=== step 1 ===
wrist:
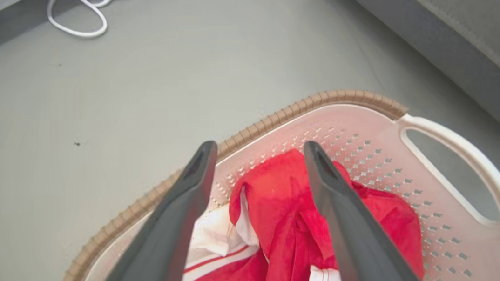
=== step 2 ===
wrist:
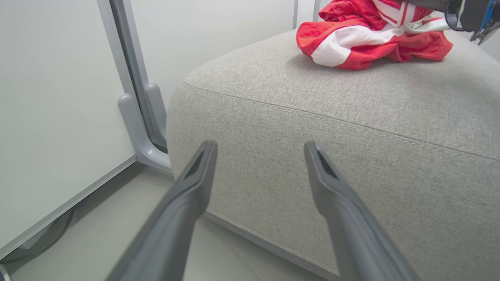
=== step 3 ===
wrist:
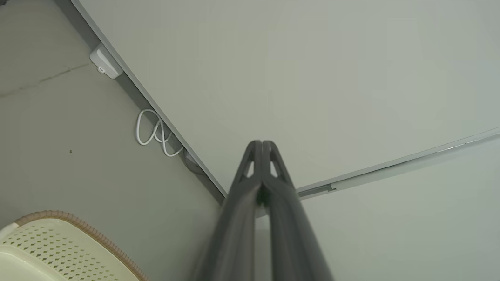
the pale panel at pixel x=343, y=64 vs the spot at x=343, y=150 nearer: pale panel at pixel x=343, y=64
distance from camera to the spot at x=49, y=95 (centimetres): 55.1
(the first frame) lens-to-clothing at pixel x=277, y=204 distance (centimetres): 20.3
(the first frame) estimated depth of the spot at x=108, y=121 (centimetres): 35.8
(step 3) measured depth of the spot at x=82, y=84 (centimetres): 63.8
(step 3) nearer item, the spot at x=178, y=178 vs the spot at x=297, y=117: spot at x=297, y=117
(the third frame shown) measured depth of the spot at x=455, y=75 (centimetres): 60.9
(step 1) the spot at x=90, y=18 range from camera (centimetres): 43.4
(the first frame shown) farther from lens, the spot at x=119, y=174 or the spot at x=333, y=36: spot at x=333, y=36
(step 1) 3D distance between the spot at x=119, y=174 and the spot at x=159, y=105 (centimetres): 11.6
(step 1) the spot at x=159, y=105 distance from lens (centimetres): 36.5
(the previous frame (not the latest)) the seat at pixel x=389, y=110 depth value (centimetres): 22.6
